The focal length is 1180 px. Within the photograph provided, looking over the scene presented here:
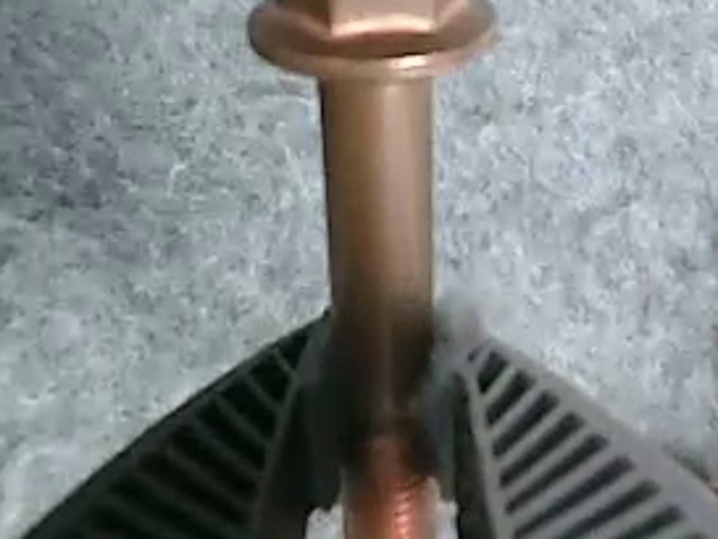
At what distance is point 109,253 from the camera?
186mm

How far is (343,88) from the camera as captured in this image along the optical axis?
10.0 cm

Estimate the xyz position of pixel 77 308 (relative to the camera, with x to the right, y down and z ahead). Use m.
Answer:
(-0.042, 0.006, 0.182)

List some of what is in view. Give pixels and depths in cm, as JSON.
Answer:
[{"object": "copper bolt", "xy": [374, 206], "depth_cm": 10.5}]

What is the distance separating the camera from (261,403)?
0.12 m

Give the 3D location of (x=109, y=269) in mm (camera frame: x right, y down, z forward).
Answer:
(-38, 0, 185)

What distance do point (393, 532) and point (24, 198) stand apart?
3.34 inches

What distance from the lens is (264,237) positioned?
19.8 cm

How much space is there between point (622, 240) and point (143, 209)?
97mm

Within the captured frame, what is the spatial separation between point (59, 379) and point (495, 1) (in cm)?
11.4

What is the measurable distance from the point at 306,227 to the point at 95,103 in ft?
0.13

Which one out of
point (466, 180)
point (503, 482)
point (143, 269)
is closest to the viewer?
point (503, 482)

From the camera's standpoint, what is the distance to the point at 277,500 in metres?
0.11

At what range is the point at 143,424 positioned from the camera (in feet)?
0.60

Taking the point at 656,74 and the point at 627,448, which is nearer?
the point at 627,448

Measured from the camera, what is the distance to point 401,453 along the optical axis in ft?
0.41

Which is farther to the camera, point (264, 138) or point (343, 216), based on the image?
point (264, 138)

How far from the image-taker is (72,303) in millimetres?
182
